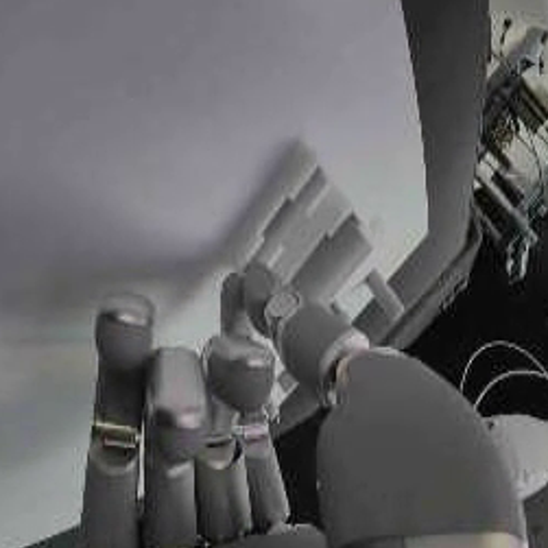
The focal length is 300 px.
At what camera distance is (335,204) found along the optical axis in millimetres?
151

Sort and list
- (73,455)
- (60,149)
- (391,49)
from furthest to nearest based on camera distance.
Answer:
(73,455), (391,49), (60,149)

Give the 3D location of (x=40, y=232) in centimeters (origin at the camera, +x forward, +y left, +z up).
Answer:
(7.7, 7.3, 1.4)

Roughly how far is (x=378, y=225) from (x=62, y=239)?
0.211 m

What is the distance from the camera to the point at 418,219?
0.922 feet

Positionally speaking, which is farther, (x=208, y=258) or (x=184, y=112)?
(x=208, y=258)

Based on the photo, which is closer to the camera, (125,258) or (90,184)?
(90,184)

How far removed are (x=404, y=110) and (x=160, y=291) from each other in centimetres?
15.2

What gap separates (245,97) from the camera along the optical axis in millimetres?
98

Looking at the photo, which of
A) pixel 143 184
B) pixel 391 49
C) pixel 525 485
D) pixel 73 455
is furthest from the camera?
pixel 525 485

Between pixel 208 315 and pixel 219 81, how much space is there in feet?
0.343

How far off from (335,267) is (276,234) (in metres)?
0.037

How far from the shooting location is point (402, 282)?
0.430 m

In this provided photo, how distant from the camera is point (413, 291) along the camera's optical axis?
1.837 ft

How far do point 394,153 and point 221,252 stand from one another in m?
0.119

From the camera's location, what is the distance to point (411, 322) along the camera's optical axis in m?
1.009

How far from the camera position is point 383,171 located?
18.1cm

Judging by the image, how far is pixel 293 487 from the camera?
1029 millimetres

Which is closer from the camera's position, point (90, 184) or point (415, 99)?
point (90, 184)

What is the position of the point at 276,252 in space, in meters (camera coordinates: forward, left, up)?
(0.144, -0.001, 0.009)

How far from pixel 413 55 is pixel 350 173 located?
0.063 meters

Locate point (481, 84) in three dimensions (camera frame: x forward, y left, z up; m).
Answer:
(0.187, -0.159, 0.131)

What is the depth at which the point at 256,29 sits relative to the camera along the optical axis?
84 mm
